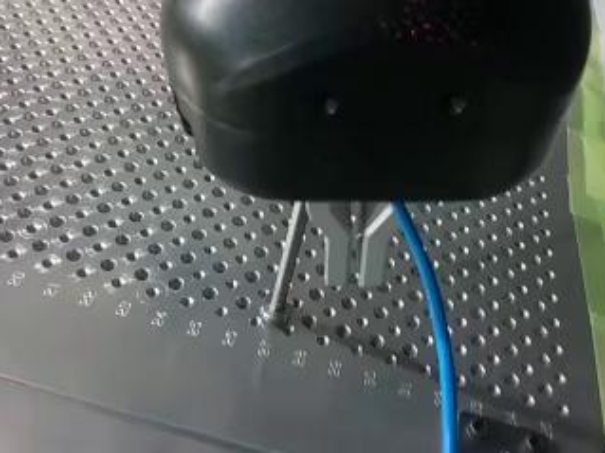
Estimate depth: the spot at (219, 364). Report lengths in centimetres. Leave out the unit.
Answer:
30.2
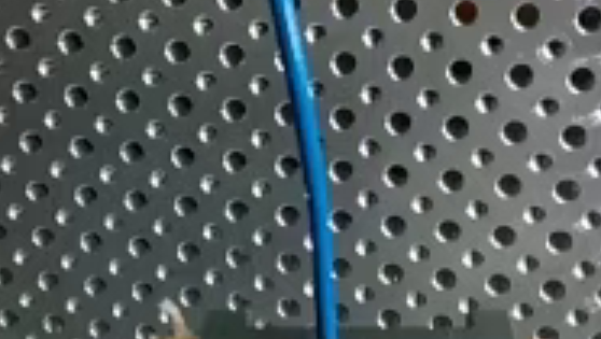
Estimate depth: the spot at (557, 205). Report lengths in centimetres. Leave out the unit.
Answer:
34.2
